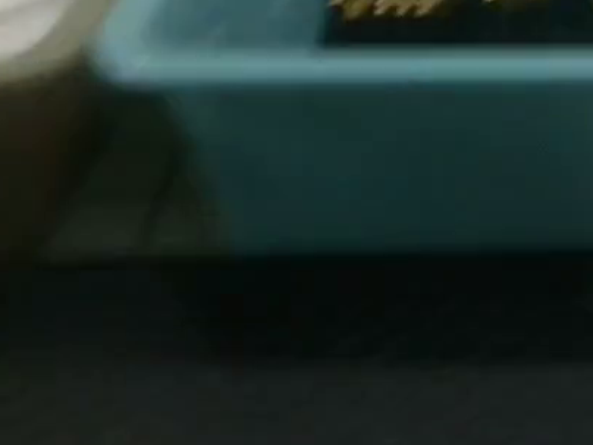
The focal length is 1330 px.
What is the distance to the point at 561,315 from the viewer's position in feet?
1.359

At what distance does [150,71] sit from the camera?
38.7 centimetres

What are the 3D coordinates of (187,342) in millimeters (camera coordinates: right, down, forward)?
(-34, 37, 424)

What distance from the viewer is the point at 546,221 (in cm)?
41.8

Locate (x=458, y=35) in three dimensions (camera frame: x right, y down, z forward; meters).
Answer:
(0.071, -0.082, 0.578)

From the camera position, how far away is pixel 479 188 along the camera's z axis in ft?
1.341

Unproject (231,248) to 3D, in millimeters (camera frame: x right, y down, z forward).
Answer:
(-22, 9, 451)

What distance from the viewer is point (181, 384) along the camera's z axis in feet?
1.336

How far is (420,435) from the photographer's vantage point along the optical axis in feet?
1.236

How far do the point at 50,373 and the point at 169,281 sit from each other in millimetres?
46

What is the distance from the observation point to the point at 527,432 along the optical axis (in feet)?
1.225

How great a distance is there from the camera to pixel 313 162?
0.409 m

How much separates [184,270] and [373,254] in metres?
0.061

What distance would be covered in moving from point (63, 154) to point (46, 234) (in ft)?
0.102

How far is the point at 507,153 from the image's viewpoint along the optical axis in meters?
0.394
